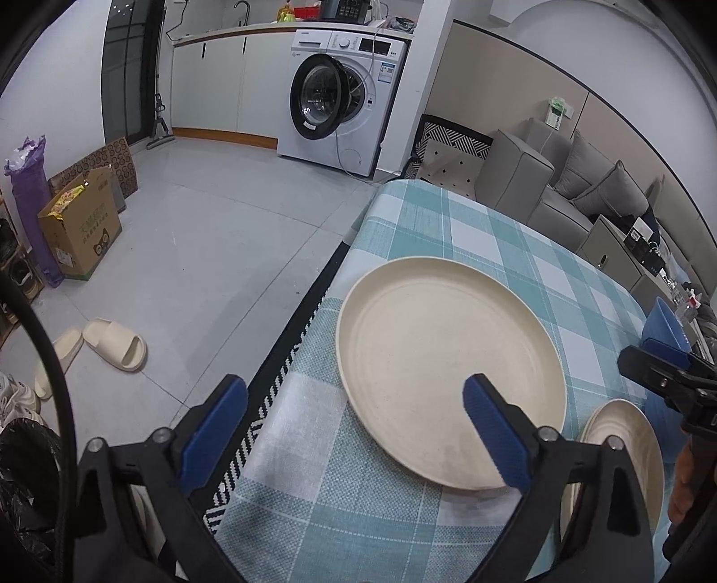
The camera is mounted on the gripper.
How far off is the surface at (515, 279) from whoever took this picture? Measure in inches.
12 in

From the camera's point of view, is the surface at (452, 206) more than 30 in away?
no

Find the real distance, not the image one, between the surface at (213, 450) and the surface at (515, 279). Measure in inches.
14 in

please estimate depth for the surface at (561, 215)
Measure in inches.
40 in

